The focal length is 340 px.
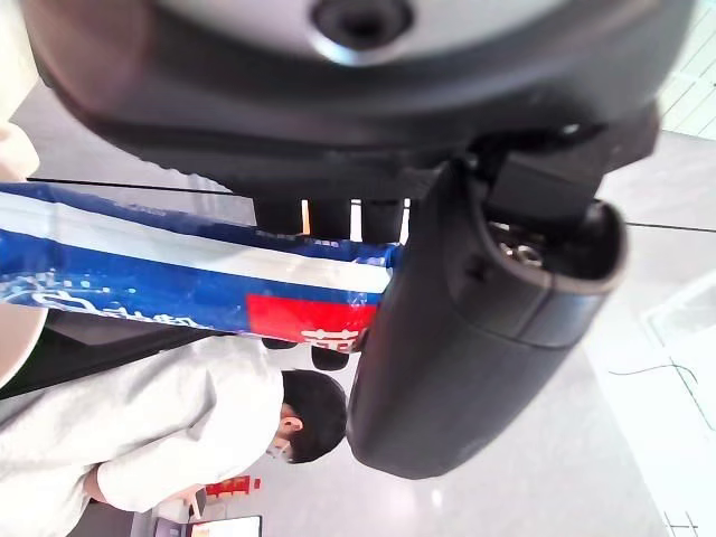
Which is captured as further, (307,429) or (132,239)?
(307,429)

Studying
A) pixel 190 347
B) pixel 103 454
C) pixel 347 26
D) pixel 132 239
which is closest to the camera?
pixel 347 26

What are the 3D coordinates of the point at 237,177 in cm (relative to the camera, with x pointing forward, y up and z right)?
(6.1, 1.9, -2.2)

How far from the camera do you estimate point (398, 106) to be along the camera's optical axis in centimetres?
4.6

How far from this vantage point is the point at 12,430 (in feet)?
1.481

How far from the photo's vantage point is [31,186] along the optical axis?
0.102 meters

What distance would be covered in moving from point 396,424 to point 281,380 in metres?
0.757

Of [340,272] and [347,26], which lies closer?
[347,26]

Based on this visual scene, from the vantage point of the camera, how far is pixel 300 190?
68 millimetres

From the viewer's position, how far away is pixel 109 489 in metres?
0.554

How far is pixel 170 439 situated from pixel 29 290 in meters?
0.602

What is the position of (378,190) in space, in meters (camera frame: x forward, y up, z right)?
(0.070, 0.019, 0.004)

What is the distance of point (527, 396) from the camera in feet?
0.199

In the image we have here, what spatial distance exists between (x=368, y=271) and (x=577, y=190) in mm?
75

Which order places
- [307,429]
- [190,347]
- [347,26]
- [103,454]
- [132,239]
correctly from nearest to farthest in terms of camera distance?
[347,26] → [132,239] → [103,454] → [190,347] → [307,429]

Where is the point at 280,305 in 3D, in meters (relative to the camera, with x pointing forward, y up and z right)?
(0.111, -0.008, -0.026)

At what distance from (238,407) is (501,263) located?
2.306 ft

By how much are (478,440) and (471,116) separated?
0.059m

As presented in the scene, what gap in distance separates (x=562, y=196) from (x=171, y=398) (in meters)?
0.684

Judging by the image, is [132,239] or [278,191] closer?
[278,191]

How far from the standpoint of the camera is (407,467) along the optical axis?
0.078 metres

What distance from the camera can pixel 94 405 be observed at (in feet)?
1.722

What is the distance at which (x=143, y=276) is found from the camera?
0.103 meters
